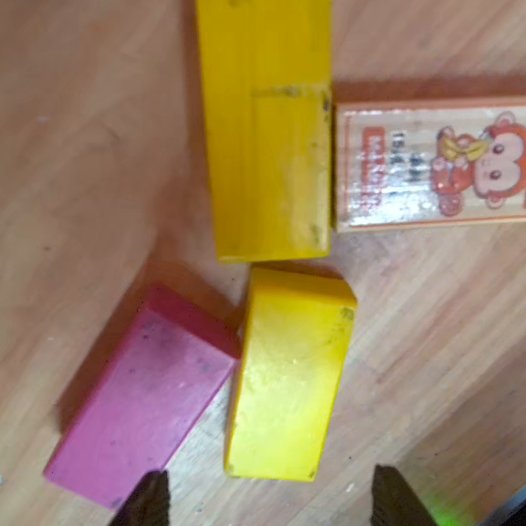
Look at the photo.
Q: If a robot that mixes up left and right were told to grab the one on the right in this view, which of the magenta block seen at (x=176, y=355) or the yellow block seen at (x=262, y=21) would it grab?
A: The magenta block.
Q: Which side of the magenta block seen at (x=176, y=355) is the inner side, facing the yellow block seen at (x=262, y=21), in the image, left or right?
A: Right.
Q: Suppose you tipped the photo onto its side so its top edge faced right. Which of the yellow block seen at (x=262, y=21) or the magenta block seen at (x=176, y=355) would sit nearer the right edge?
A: The yellow block.
